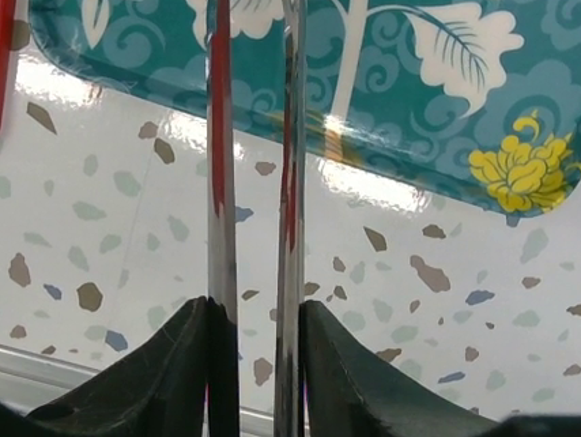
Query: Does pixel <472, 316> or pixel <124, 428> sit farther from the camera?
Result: Probably pixel <472, 316>.
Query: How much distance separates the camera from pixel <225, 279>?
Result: It's 149 millimeters away.
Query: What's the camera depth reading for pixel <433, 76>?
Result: I'd say 257 millimeters.
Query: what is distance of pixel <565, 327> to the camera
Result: Looks like 321 millimeters.
